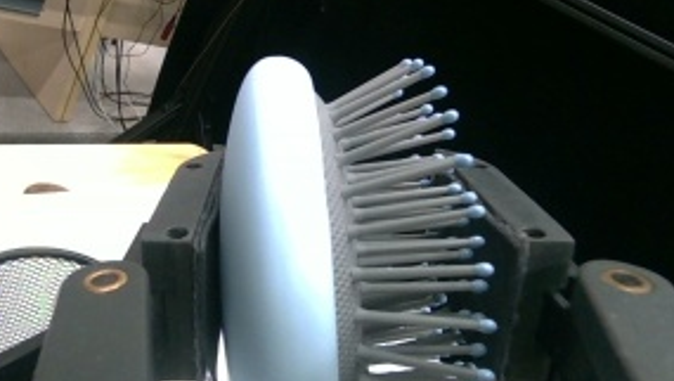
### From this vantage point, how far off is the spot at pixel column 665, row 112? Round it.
It's 98 cm away.

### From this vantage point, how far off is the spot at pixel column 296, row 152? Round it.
It's 8 cm away.

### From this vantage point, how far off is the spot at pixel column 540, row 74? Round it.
It's 111 cm away.

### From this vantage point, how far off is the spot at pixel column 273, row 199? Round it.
It's 8 cm away.

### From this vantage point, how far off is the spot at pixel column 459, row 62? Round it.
It's 121 cm away.

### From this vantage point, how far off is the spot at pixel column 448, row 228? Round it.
It's 9 cm away.

